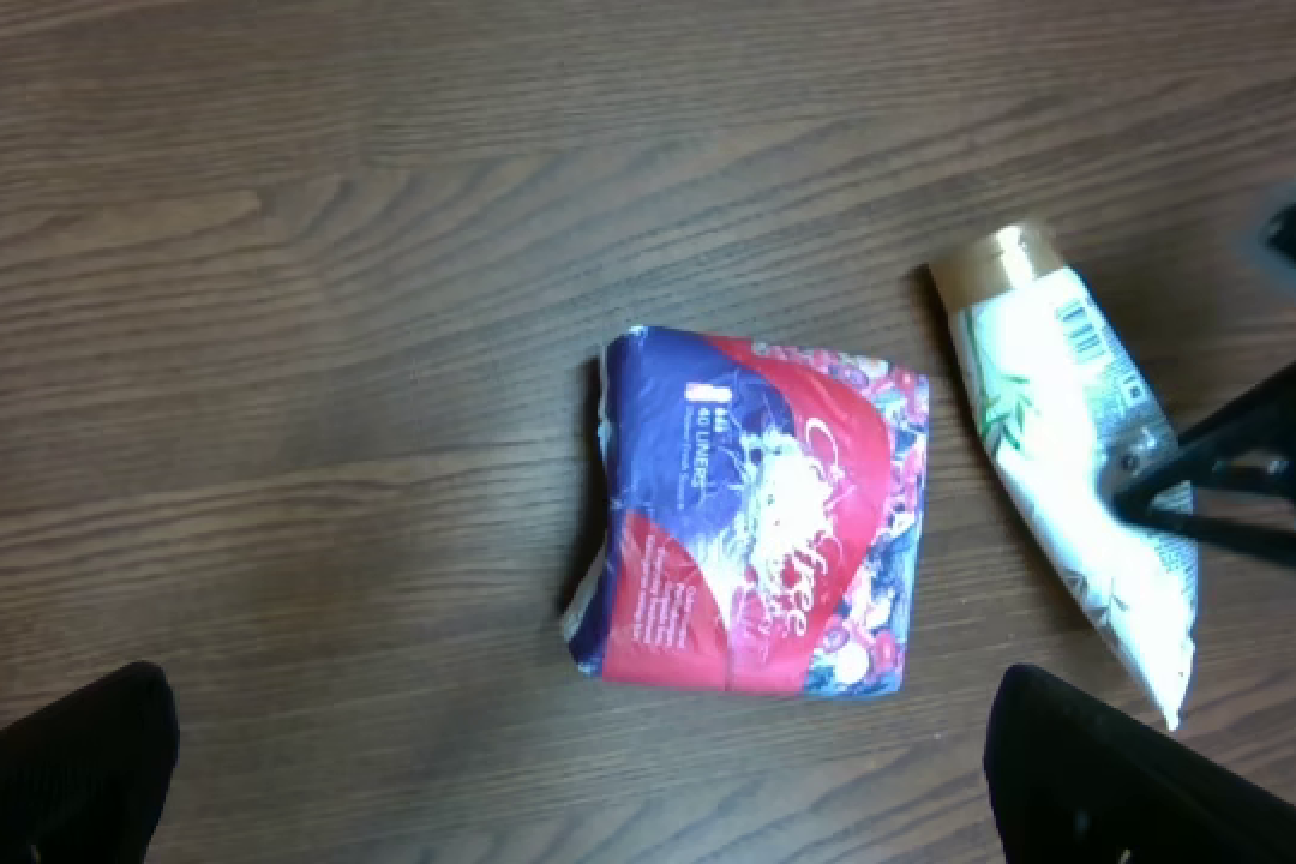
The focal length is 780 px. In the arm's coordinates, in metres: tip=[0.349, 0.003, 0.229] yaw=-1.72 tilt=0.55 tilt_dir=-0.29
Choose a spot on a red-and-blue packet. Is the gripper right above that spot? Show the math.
Red-and-blue packet: pixel (747, 586)
Where the gripper would land: (519, 561)
Error right in the image: about 0.081 m
Error up in the image: about -0.004 m
Image right, in the arm's axes = (cos(yaw), sin(yaw)) = (cos(-1.72), sin(-1.72)) = (-0.149, -0.989)
Image up, in the arm's axes = (-sin(yaw), cos(yaw)) = (0.989, -0.149)
Move = error right * image right + error up * image up = 0.081 * (-0.149, -0.989) + (-0.004) * (0.989, -0.149) = (-0.016, -0.080) m
Target = tip + move = (0.349, 0.003) + (-0.016, -0.080) = (0.333, -0.077) m
Distance to move = sqrt((-0.016)^2 + (-0.080)^2) = 0.082 m
Lined up (within 0.02 m)? 0.082 >= 0.02, so no
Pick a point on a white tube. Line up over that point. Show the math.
White tube: pixel (1062, 404)
Where the gripper would land: (519, 561)
Error right in the image: about 0.219 m
Error up in the image: about 0.066 m
Image right, in the arm's axes = (cos(yaw), sin(yaw)) = (cos(-1.72), sin(-1.72)) = (-0.149, -0.989)
Image up, in the arm's axes = (-sin(yaw), cos(yaw)) = (0.989, -0.149)
Move = error right * image right + error up * image up = 0.219 * (-0.149, -0.989) + 0.066 * (0.989, -0.149) = (0.033, -0.226) m
Target = tip + move = (0.349, 0.003) + (0.033, -0.226) = (0.382, -0.223) m
Distance to move = sqrt(0.033^2 + (-0.226)^2) = 0.228 m
Lined up already (within 0.02 m)? 0.228 >= 0.02, so no
